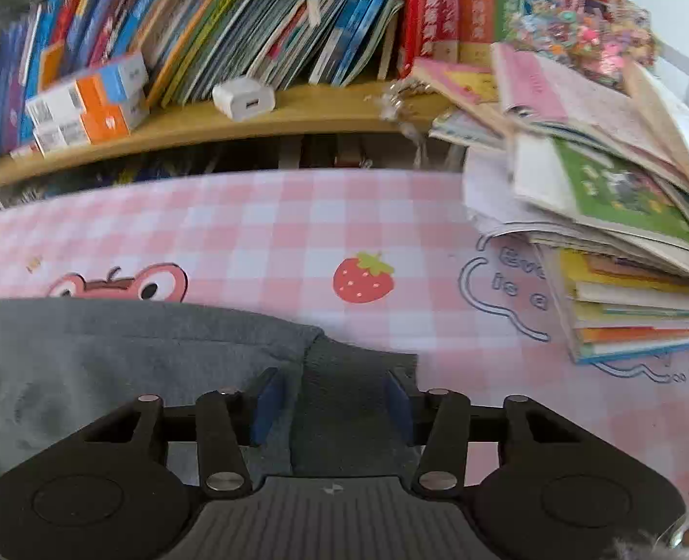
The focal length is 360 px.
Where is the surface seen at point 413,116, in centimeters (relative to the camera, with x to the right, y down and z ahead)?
(5.9, -13.9, 28.3)

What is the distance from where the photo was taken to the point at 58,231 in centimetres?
27.2

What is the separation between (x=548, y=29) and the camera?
0.228 metres

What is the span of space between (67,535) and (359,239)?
23.1 cm

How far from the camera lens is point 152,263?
239 mm

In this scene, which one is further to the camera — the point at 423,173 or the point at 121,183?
the point at 121,183

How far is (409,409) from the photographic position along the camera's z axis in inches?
3.64

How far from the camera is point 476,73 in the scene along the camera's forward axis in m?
0.253

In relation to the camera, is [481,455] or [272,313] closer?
[481,455]

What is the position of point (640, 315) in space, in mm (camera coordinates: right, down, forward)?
(182, 20, 166)

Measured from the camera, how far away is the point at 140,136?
0.298 metres

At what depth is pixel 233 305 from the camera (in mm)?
214

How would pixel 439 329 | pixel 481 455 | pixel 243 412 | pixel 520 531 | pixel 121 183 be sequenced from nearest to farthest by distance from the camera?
pixel 520 531, pixel 243 412, pixel 481 455, pixel 439 329, pixel 121 183

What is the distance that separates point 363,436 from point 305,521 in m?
0.102

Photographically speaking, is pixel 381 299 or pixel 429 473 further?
pixel 381 299

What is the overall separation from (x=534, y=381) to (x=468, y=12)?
36.6 centimetres

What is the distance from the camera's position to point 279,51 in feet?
0.973

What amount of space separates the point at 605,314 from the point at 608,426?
0.215 ft

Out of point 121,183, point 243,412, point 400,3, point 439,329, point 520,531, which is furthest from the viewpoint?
point 121,183

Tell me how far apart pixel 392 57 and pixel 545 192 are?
0.831 ft

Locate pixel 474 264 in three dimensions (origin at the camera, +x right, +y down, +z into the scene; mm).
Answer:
(87, -10, 232)

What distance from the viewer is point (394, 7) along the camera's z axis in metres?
0.264

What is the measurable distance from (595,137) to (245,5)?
307mm
